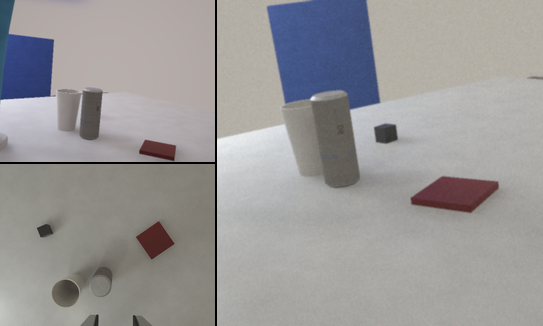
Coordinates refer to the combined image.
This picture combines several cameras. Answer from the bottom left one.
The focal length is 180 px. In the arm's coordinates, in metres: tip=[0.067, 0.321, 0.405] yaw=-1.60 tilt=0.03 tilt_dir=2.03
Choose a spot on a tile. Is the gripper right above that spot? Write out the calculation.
Tile: at (155, 240)
Where the gripper would land: (114, 264)
Gap right in the picture ~ 0.119 m
Gap up in the picture ~ 0.075 m
Picture right, in the arm's axes = (cos(yaw), sin(yaw)) = (cos(-1.60), sin(-1.60)) = (-0.029, -1.000)
Picture up, in the arm's axes = (-sin(yaw), cos(yaw)) = (1.000, -0.029)
Move = gap right * picture right + gap up * picture up = 0.119 * (-0.029, -1.000) + 0.075 * (1.000, -0.029) = (0.072, -0.121) m
New position = tip + move = (0.067, 0.321) + (0.072, -0.121) = (0.139, 0.200) m
Distance to move = sqrt(0.072**2 + (-0.121)**2) = 0.141 m
Lined up (within 0.02 m)? 0.141 >= 0.02, so no
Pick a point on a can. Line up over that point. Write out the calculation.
Can: at (101, 282)
Where the gripper would land: (114, 264)
Gap right in the picture ~ -0.031 m
Gap up in the picture ~ -0.026 m
Picture right, in the arm's axes = (cos(yaw), sin(yaw)) = (cos(-1.60), sin(-1.60)) = (-0.029, -1.000)
Picture up, in the arm's axes = (-sin(yaw), cos(yaw)) = (1.000, -0.029)
Move = gap right * picture right + gap up * picture up = -0.031 * (-0.029, -1.000) + (-0.026) * (1.000, -0.029) = (-0.025, 0.032) m
New position = tip + move = (0.067, 0.321) + (-0.025, 0.032) = (0.042, 0.353) m
Distance to move = sqrt((-0.025)**2 + 0.032**2) = 0.041 m
Lined up before the move (within 0.02 m)? 0.041 >= 0.02, so no
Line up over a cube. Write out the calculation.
Cube: at (44, 231)
Where the gripper would land: (114, 264)
Gap right in the picture ~ -0.207 m
Gap up in the picture ~ 0.098 m
Picture right, in the arm's axes = (cos(yaw), sin(yaw)) = (cos(-1.60), sin(-1.60)) = (-0.029, -1.000)
Picture up, in the arm's axes = (-sin(yaw), cos(yaw)) = (1.000, -0.029)
Move = gap right * picture right + gap up * picture up = -0.207 * (-0.029, -1.000) + 0.098 * (1.000, -0.029) = (0.104, 0.204) m
New position = tip + move = (0.067, 0.321) + (0.104, 0.204) = (0.171, 0.525) m
Distance to move = sqrt(0.104**2 + 0.204**2) = 0.229 m
Lined up before the move (within 0.02 m)? 0.229 >= 0.02, so no
